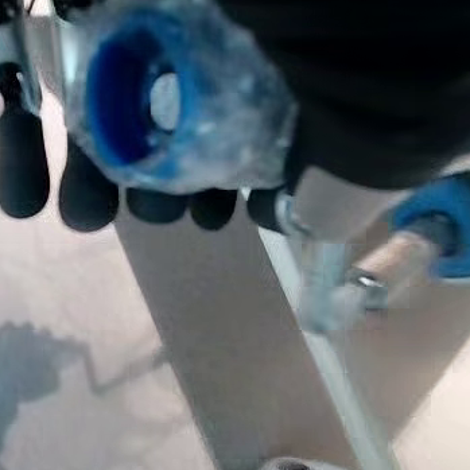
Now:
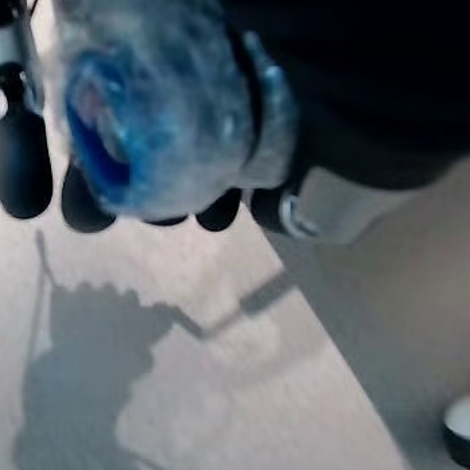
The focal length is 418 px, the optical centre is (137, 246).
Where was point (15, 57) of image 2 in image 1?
on the gripper
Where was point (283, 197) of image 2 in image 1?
on the gripper
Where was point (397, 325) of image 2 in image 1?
[240, 399]
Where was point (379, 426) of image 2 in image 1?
out of view
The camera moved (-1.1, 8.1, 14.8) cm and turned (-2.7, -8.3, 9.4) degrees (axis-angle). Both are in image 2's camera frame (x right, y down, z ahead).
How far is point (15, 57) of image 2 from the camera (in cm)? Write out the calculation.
Match in image 1: it moves with the camera, so can't triangulate
Estimated depth ≈ 11.2 cm
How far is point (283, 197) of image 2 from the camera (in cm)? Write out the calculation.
Match in image 1: it moves with the camera, so can't triangulate
Estimated depth ≈ 11.2 cm
